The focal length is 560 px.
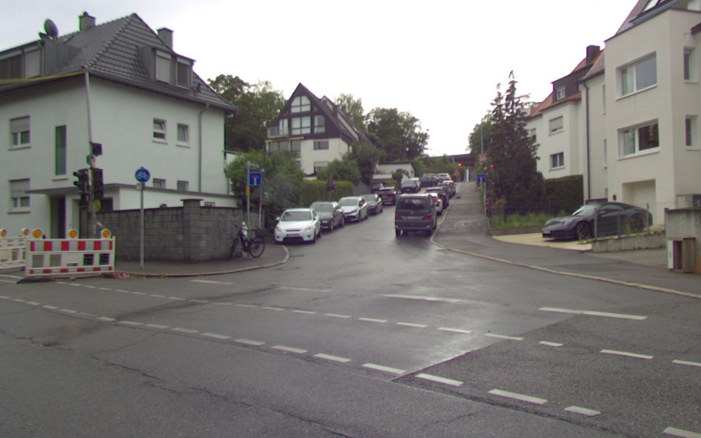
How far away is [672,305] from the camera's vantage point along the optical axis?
830 cm

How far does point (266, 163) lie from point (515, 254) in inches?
544

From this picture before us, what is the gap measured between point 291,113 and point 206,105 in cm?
4185

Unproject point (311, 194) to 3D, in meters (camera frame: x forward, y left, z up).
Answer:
(35.00, 2.42, 1.45)

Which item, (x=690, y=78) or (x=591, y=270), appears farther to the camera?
(x=690, y=78)

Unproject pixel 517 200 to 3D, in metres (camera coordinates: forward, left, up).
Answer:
(30.14, -9.12, 0.97)

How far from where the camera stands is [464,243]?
23.9 metres

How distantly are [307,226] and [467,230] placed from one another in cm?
920

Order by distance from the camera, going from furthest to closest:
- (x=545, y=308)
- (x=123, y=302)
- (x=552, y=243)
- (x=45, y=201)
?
1. (x=45, y=201)
2. (x=552, y=243)
3. (x=123, y=302)
4. (x=545, y=308)

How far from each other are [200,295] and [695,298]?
907 centimetres

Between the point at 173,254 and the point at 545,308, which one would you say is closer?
the point at 545,308

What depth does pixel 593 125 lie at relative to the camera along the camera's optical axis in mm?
31667

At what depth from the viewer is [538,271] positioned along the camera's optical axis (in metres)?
13.6

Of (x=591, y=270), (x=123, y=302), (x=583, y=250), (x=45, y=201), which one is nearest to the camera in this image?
(x=123, y=302)

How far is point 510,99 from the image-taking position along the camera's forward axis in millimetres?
31871

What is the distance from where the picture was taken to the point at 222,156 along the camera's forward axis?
31.5 m

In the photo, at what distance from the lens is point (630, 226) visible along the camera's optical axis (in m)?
19.5

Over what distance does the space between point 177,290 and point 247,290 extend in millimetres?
1641

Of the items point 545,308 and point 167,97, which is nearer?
point 545,308

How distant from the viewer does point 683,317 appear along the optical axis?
7.28 metres

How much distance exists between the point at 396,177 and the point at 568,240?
5590cm

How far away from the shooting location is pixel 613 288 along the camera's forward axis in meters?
10.3

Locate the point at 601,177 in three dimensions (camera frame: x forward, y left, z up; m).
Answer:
(31.04, -14.26, 2.27)
